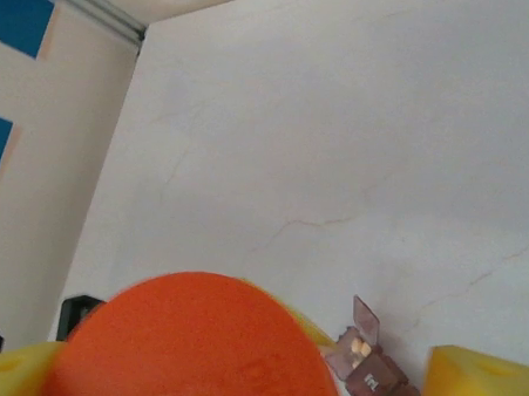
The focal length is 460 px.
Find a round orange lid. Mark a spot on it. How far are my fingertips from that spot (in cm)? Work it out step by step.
Where the fingertips would meet: at (249, 366), depth ≈ 9.4 cm
Round orange lid: at (189, 380), depth ≈ 7.3 cm
Forward = object depth - fingertip depth = 7.3 - 9.4 = -2.1 cm
Right of the fingertips ≈ -1.0 cm
Down from the fingertips ≈ -0.5 cm
Total distance = sqrt(forward^2 + right^2 + down^2) = sqrt((-2.1)^2 + (-1.0)^2 + (-0.5)^2) = 2.4 cm
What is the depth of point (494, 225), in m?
0.338
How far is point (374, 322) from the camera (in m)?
0.332
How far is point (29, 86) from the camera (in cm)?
72.9
